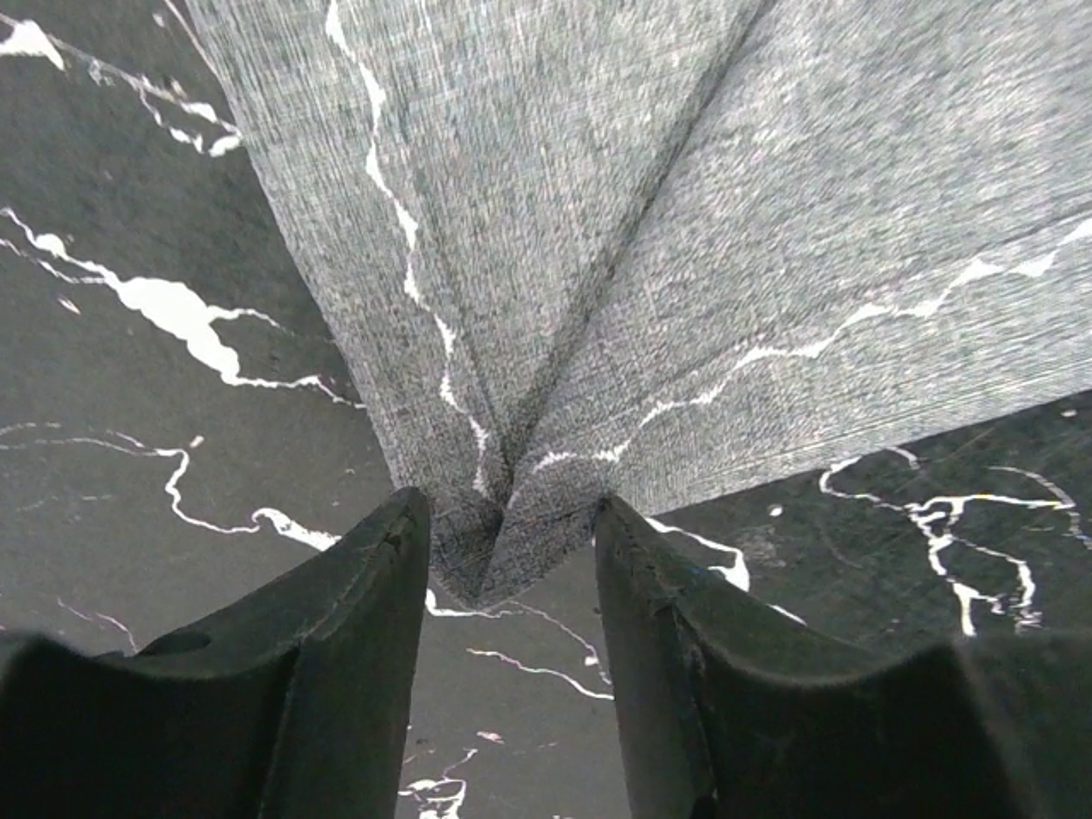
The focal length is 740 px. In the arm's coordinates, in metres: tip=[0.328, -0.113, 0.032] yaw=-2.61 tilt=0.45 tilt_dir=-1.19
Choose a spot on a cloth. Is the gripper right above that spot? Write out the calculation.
Cloth: pixel (717, 243)
Where the gripper would land: (507, 495)
Error right in the image ≈ 0.040 m
Error up in the image ≈ 0.050 m
Image right, in the arm's axes = (cos(yaw), sin(yaw)) = (cos(-2.61), sin(-2.61)) = (-0.862, -0.507)
Image up, in the arm's axes = (-sin(yaw), cos(yaw)) = (0.507, -0.862)
Move = error right × image right + error up × image up = 0.040 × (-0.862, -0.507) + 0.050 × (0.507, -0.862) = (-0.009, -0.063) m
Goal = tip + move = (0.328, -0.113) + (-0.009, -0.063) = (0.319, -0.176) m
Length of the move = √((-0.009)² + (-0.063)²) = 0.064 m
Lined up (within 0.02 m)? 0.064 ≥ 0.02, so no
